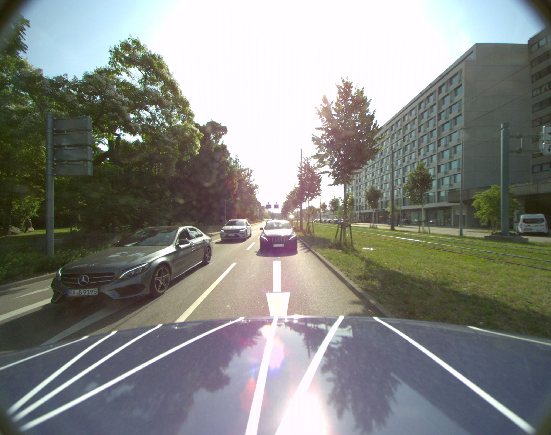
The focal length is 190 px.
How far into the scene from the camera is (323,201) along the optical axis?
58786 millimetres

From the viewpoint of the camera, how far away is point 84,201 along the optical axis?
38.3 feet

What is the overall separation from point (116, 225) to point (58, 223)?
38598 mm

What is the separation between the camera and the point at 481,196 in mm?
26671

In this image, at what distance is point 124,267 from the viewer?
12.0 ft

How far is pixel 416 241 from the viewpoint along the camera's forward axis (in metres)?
12.7

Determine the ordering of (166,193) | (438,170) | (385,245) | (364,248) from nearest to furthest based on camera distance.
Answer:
(364,248) < (385,245) < (166,193) < (438,170)

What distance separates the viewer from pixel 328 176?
9449 mm

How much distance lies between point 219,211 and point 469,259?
2590 cm

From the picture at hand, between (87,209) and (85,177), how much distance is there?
6588 millimetres

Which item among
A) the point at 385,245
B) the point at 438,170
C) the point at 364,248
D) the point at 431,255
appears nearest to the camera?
the point at 431,255

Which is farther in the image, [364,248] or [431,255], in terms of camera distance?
[364,248]

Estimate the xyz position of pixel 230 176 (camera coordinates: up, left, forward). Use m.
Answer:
(4.87, 5.24, 21.78)

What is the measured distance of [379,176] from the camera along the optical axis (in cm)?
6604

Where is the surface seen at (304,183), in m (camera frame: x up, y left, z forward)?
(3.44, -2.61, 18.28)

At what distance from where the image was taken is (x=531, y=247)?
32.2 feet

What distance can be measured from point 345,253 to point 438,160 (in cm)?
4881

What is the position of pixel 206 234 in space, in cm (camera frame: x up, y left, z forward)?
(-159, 735, 2040)

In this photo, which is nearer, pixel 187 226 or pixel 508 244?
pixel 508 244

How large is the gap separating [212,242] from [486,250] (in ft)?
50.6

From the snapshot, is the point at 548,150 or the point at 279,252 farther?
the point at 548,150

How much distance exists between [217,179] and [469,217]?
147ft

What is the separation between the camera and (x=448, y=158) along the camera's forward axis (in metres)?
39.4
